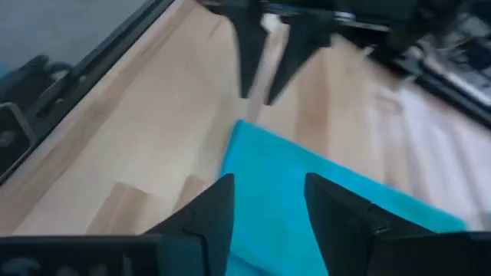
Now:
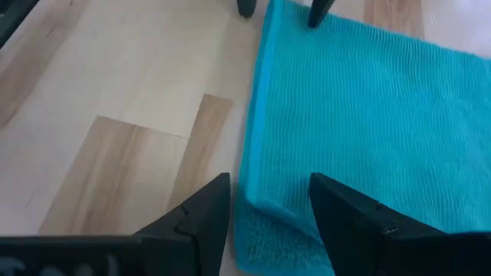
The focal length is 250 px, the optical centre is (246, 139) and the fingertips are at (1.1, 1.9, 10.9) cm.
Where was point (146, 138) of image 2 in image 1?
[148, 200]
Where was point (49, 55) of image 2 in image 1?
[90, 134]
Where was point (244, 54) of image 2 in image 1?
[215, 152]
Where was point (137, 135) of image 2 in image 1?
[142, 197]
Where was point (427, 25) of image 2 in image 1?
[330, 147]
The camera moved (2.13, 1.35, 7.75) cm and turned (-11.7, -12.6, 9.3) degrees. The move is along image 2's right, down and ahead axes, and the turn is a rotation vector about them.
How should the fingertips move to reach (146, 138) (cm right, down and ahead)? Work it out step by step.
Match in image 1: (148, 200)
Lens distortion: small
With the camera's turn undone = (148, 200) rotated by (11.7, 12.6, -9.3) degrees = (215, 155)
Shift in x = 215 - 146 = 69 px
Pixels from centre = 215 - 246 = -31 px
Depth = (focal length * move right - pixels from centre * move ahead) / shift = (250 * 2.13 - (-31) * 7.75) / 69 = (532.5 - (-240.25)) / 69 = 772.75 / 69 = 11.2 cm
Right of the camera = (x - centre x) * depth / focal length = (146 - 246) * 11.2 / 250 = -4.5 cm
Down from the camera = (y - centre y) * depth / focal length = (138 - 139) * 11.2 / 250 = 0.0 cm
Offset = (right, down, depth) - fingertips = (-4.5, 0.0, 11.2) - (1.1, 1.9, 10.9) = (-5.6, -1.9, 0.3) cm
If I closed now, would that point be between the fingertips? no
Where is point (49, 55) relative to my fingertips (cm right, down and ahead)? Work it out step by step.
Match in image 1: (90, 134)
Lens distortion: small
With the camera's turn undone = (90, 134) rotated by (11.7, 12.6, -9.3) degrees = (154, 104)
Shift in x = 154 - 49 = 105 px
Pixels from centre = 154 - 246 = -92 px
Depth = (focal length * move right - pixels from centre * move ahead) / shift = (250 * 2.13 - (-92) * 7.75) / 105 = (532.5 - (-713)) / 105 = 1245.5 / 105 = 11.9 cm
Right of the camera = (x - centre x) * depth / focal length = (49 - 246) * 11.9 / 250 = -9.4 cm
Down from the camera = (y - centre y) * depth / focal length = (55 - 139) * 11.9 / 250 = -4.0 cm
Offset = (right, down, depth) - fingertips = (-9.4, -4.0, 11.9) - (1.1, 1.9, 10.9) = (-10.5, -5.9, 1.0) cm
If I closed now, would that point be between the fingertips? no
